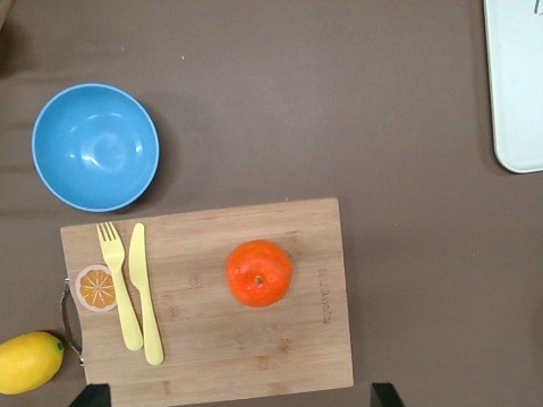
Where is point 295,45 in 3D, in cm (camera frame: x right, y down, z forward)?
(2.7, -18.1, 51.5)

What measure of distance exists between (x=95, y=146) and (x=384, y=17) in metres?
0.36

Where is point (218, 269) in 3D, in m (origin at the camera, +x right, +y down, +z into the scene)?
(-0.064, 0.079, 0.520)

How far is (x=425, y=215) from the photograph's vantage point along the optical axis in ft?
1.75

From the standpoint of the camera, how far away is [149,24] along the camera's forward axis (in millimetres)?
510

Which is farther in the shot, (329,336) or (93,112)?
(329,336)

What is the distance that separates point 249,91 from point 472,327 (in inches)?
15.73

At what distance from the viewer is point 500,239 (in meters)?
0.54

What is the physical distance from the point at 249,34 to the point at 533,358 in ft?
1.75

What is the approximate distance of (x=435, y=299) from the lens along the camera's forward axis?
1.774 ft

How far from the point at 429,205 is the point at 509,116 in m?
0.14

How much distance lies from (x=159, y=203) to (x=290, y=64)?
225 mm

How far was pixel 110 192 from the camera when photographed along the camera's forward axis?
0.50 meters

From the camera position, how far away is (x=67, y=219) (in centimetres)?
52.3

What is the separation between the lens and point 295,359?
53.2 centimetres

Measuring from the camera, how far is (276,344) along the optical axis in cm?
52.9

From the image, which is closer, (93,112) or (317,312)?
(93,112)

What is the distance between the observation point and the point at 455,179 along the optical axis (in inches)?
20.89

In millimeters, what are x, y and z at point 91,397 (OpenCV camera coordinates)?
(-57, 61, 134)

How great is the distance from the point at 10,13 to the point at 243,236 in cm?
36.7
